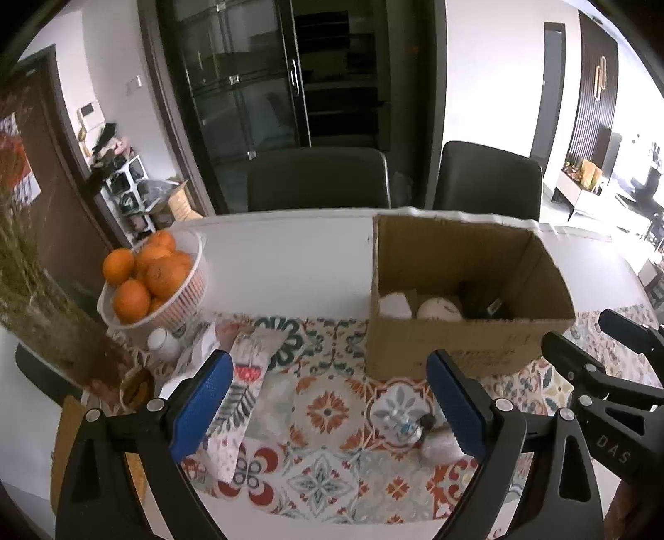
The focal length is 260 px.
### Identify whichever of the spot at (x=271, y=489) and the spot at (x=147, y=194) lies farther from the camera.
spot at (x=147, y=194)

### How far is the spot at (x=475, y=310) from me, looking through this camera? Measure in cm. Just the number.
33.2

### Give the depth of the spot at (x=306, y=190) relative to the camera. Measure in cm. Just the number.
61.0

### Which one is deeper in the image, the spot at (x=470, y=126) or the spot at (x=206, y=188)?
spot at (x=206, y=188)

